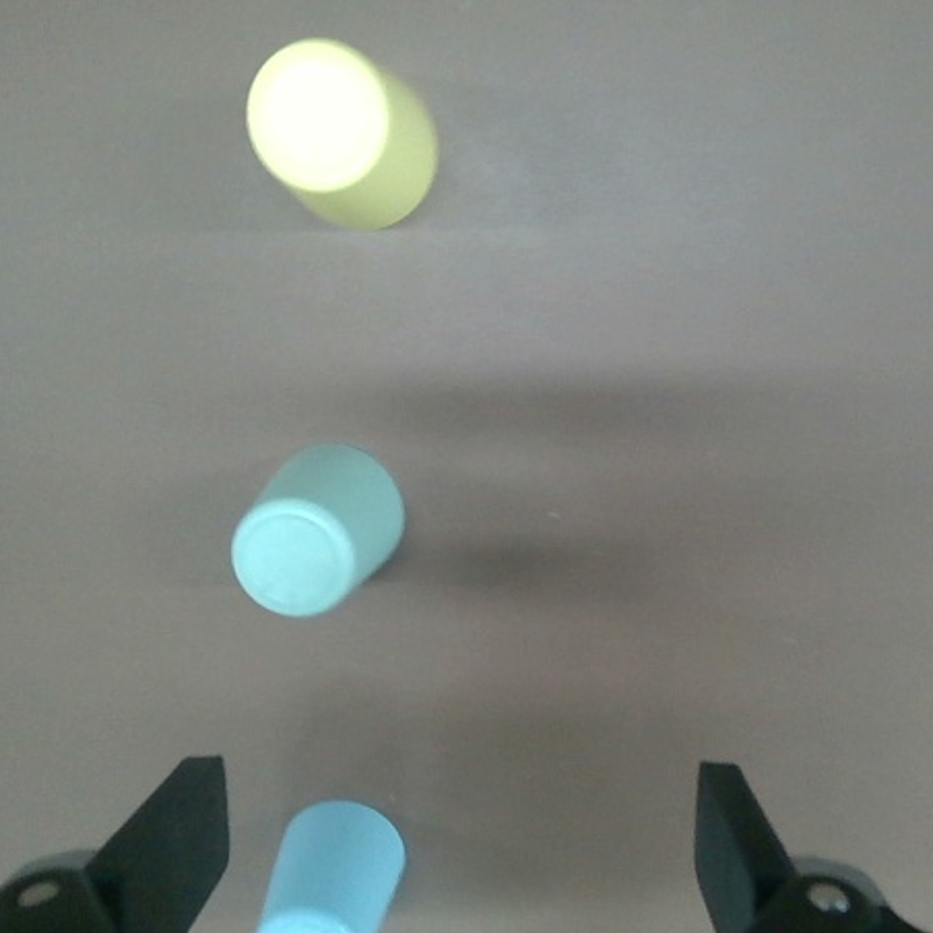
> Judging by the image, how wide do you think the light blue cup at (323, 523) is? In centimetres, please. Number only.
6.4
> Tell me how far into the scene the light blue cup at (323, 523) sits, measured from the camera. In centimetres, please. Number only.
35.3
